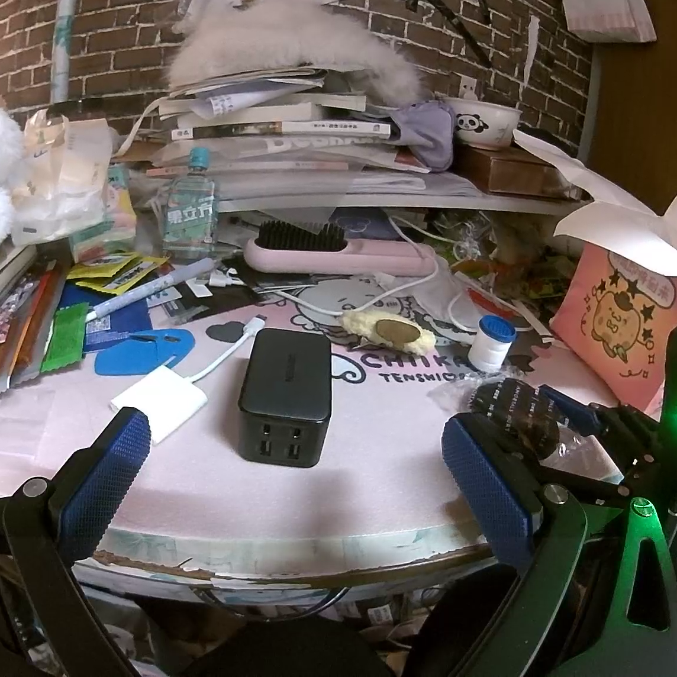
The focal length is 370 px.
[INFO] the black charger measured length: 7.3 centimeters
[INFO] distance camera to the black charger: 16.7 centimeters
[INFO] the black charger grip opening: 4.2 centimeters
